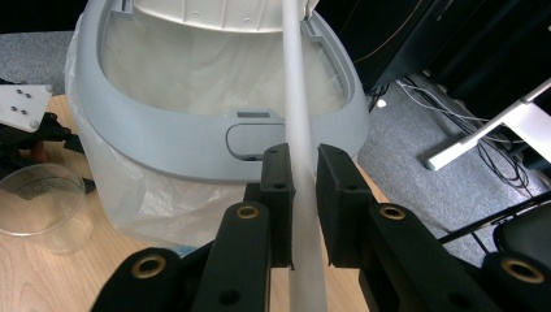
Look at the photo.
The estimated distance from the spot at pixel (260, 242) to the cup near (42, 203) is 381 millimetres.
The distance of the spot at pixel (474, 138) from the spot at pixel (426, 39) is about 603 millimetres.
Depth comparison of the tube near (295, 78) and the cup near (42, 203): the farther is the cup.
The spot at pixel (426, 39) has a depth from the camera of 1495 millimetres.
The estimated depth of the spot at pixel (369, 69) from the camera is 1542 millimetres.
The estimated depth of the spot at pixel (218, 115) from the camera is 354 millimetres.
